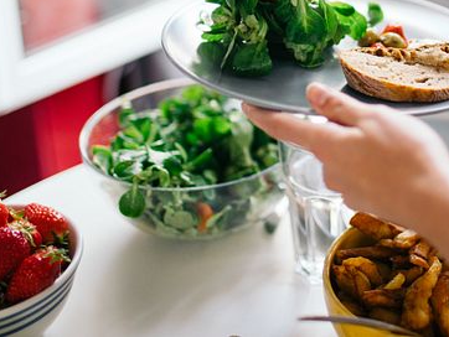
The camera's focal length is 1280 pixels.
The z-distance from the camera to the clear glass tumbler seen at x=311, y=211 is 1082 mm.
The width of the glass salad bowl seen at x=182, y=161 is 184 mm.
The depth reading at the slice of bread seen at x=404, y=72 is 1048 mm.
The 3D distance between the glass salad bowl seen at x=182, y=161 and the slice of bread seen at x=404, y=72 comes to 222 mm.
